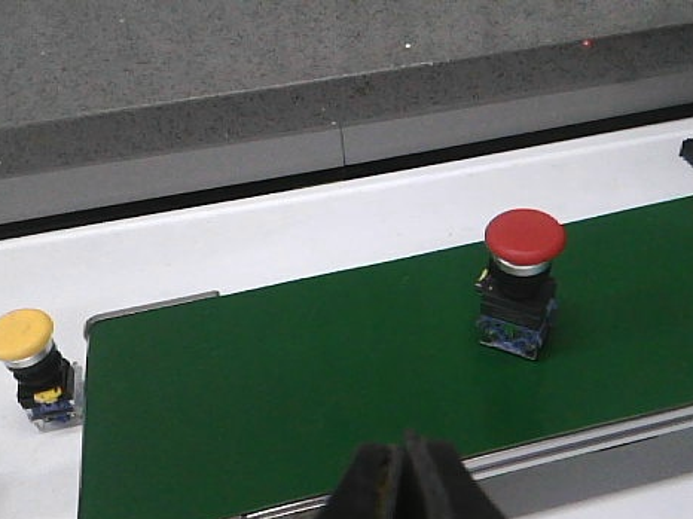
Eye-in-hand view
Viewed upside down, would the yellow button seen at [18, 335] look higher in the photo than the red button seen at [524, 237]? Answer: Yes.
If x increases rightward in the image, is the image x of the yellow button seen at [18, 335] minus the image x of the red button seen at [524, 237] positive or negative? Answer: Negative.
Suppose the red button seen at [524, 237] is moved to where the yellow button seen at [18, 335] now sits. Which way does it go in the image, right or left? Answer: Left.
